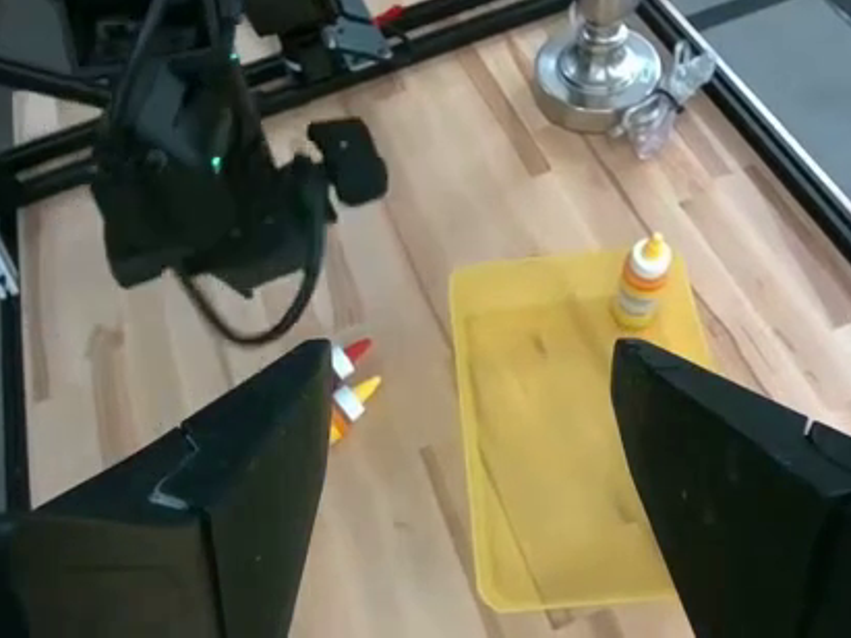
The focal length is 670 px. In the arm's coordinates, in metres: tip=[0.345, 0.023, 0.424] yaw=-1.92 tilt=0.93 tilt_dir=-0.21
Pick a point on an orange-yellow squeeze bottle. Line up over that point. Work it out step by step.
Orange-yellow squeeze bottle: pixel (644, 272)
Spot straight below the gripper: (546, 606)
Offset right in the picture ≈ 0.094 m
Offset up in the picture ≈ 0.217 m
Picture right, in the arm's axes = (cos(yaw), sin(yaw)) = (cos(-1.92), sin(-1.92)) = (-0.342, -0.940)
Picture up, in the arm's axes = (-sin(yaw), cos(yaw)) = (0.940, -0.342)
Move = offset right * picture right + offset up * picture up = 0.094 * (-0.342, -0.940) + 0.217 * (0.940, -0.342) = (0.172, -0.163) m
Goal = tip + move = (0.345, 0.023) + (0.172, -0.163) = (0.517, -0.140) m
Distance to move = sqrt(0.172^2 + (-0.163)^2) = 0.237 m
Already lined up (within 0.02 m)? 0.237 >= 0.02, so no
